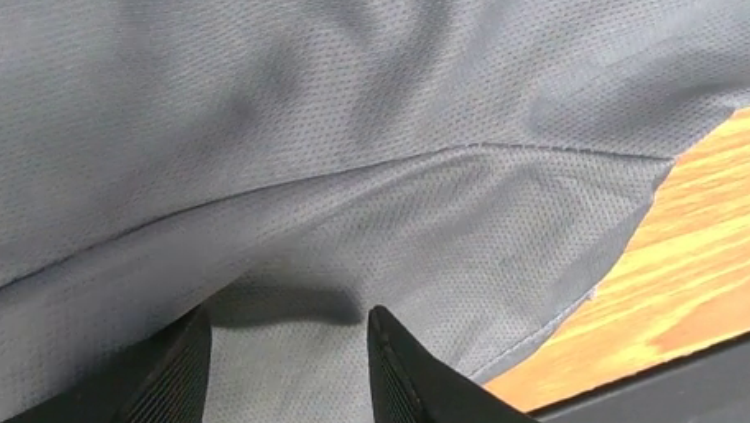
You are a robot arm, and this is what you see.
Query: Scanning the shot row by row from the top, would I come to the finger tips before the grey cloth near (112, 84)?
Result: no
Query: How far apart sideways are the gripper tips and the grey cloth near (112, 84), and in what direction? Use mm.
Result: left 29 millimeters
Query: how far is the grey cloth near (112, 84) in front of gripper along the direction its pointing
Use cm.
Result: 1.4 centimeters
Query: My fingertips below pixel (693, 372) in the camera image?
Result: no
